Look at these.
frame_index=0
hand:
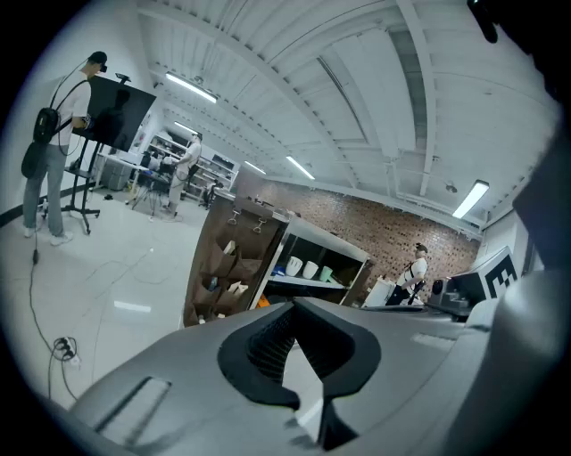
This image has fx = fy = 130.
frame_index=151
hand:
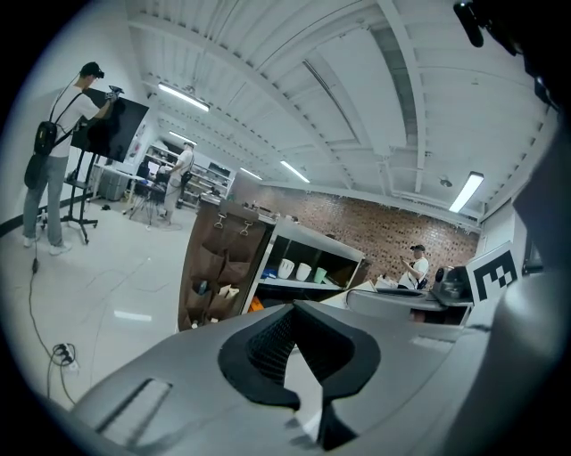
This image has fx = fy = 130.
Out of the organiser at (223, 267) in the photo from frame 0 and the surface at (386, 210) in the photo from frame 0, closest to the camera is the organiser at (223, 267) in the photo from frame 0.
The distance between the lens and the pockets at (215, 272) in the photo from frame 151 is 1.6 ft.
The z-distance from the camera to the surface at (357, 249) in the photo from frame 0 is 2.7 ft.
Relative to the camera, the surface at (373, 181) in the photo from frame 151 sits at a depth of 9.1 ft.
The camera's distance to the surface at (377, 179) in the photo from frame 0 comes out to 8.7 ft.
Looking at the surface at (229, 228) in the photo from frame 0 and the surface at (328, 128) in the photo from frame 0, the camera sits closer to the surface at (229, 228) in the photo from frame 0.
